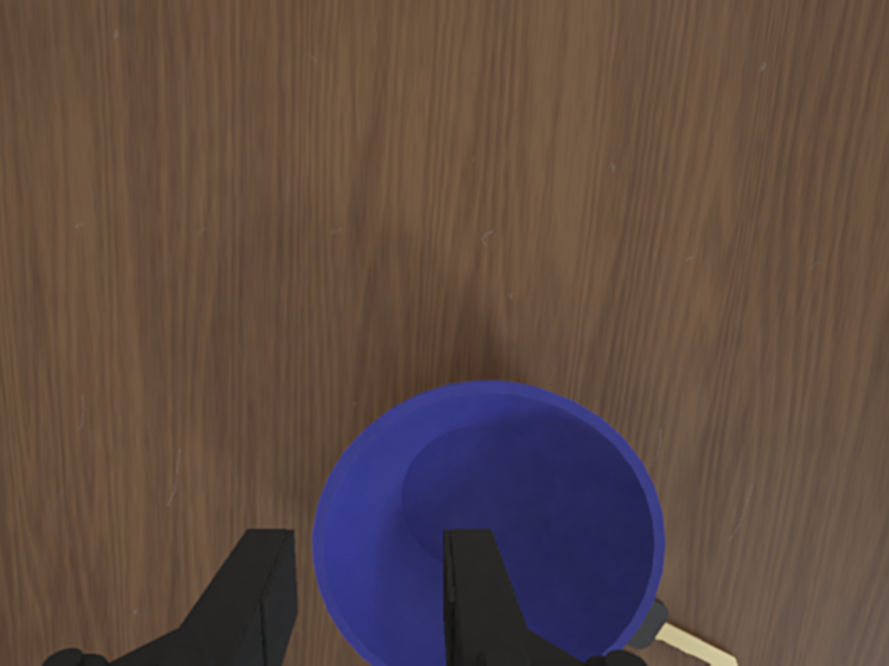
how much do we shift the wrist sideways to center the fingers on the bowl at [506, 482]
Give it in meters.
0.04 m to the right
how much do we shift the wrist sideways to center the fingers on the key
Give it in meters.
0.10 m to the right
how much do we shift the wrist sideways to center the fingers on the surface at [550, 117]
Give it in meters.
0.05 m to the right
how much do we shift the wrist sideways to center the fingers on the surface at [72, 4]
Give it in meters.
0.09 m to the left
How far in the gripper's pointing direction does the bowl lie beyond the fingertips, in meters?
~0.08 m
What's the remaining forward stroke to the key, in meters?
~0.08 m
